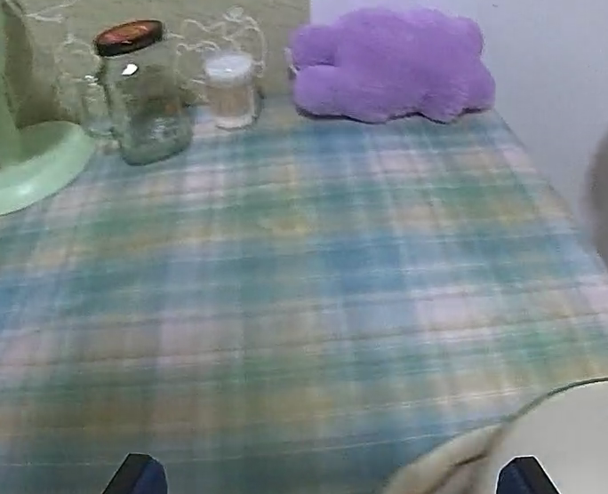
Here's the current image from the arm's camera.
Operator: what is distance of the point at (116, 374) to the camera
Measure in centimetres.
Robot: Around 35.1 centimetres
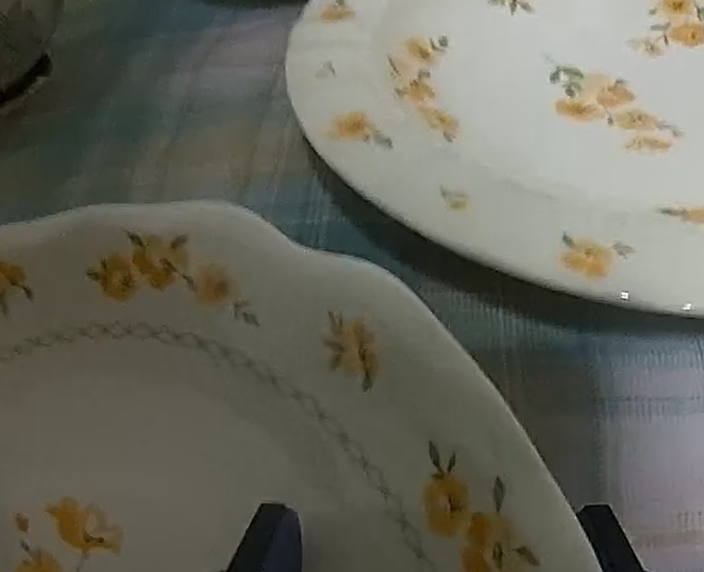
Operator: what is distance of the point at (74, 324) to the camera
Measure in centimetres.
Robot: Around 14.9 centimetres
